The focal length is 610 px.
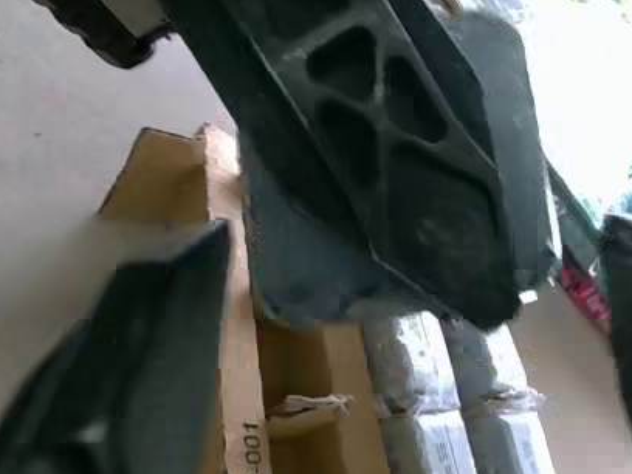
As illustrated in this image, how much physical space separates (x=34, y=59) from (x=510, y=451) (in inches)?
9.72

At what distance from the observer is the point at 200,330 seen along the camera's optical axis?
0.087 meters

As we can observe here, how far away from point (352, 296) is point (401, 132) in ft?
0.080

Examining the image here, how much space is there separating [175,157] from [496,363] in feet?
0.485

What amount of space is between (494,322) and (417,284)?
1.2cm

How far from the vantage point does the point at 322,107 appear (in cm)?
7.6

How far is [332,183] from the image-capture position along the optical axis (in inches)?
3.06

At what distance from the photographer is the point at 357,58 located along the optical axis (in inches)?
3.01

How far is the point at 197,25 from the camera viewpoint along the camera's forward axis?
8.1 cm

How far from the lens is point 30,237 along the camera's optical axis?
0.219 m

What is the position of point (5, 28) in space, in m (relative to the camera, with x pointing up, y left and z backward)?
(0.086, 0.128, -0.254)

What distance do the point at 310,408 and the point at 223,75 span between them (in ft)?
0.477

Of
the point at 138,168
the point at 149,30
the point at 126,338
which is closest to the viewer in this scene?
the point at 126,338

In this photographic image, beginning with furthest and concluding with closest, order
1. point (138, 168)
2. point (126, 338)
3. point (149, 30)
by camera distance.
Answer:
point (138, 168) → point (149, 30) → point (126, 338)

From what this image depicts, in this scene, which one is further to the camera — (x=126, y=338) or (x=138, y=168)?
(x=138, y=168)

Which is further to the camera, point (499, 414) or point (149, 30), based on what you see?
point (499, 414)

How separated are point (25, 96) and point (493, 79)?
0.213 metres

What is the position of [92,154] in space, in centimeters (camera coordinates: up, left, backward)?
(3.3, 8.9, -24.8)

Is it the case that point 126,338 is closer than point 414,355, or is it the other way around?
point 126,338

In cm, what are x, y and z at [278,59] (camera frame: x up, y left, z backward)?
(2.2, 0.5, -7.6)

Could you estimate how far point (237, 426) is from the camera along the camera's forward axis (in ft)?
0.626

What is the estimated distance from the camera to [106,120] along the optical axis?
10.22 inches

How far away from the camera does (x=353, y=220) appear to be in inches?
3.09
